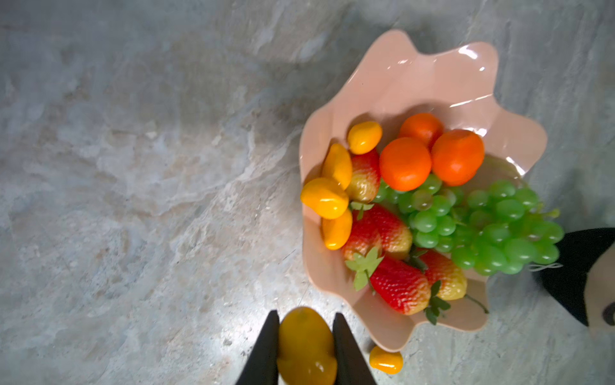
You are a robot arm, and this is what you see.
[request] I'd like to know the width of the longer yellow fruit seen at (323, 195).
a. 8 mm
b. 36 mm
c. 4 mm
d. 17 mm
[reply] b
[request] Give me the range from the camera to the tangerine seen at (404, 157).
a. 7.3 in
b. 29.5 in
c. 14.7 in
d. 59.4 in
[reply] a
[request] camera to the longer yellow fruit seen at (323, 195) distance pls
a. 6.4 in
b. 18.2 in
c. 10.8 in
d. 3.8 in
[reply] a
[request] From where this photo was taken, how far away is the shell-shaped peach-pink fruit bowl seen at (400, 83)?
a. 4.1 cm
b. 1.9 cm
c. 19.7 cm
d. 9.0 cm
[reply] c
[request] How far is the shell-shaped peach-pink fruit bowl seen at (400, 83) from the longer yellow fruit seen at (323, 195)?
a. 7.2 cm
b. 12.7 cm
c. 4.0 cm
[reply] b
